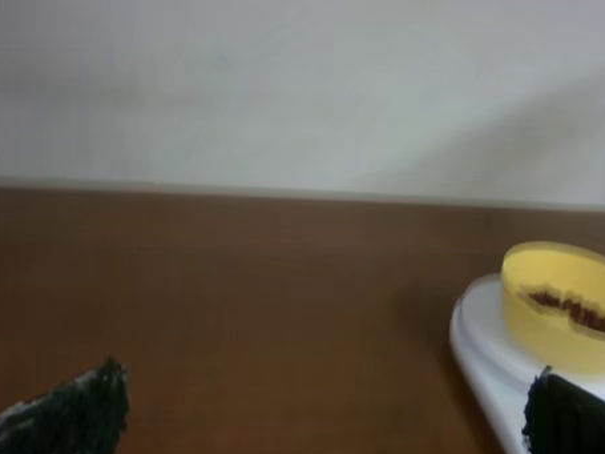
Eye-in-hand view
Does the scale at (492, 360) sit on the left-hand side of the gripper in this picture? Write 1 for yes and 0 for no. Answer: 0
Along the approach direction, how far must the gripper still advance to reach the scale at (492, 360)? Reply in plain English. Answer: In the pointing direction, the distance still to close between the jaws and the scale at (492, 360) is 7 inches.
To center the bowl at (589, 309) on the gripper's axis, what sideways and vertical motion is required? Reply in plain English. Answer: To center the bowl at (589, 309) on the tool axis, the gripper moves 9 inches to the right and 6 inches down.
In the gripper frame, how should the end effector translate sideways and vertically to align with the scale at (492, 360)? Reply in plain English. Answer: In gripper coordinates, pointing the fingers straight at the scale at (492, 360) calls for a shift of 5 inches to the right and 6 inches down.
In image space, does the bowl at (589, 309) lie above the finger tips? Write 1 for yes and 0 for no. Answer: 1.
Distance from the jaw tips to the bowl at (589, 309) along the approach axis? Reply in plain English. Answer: The forward offset of the bowl at (589, 309) from the gripper's fingertips along the gripper's pointing direction is 9 inches.
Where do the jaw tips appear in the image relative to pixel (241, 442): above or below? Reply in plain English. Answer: In the image, the jaw tips are above pixel (241, 442).
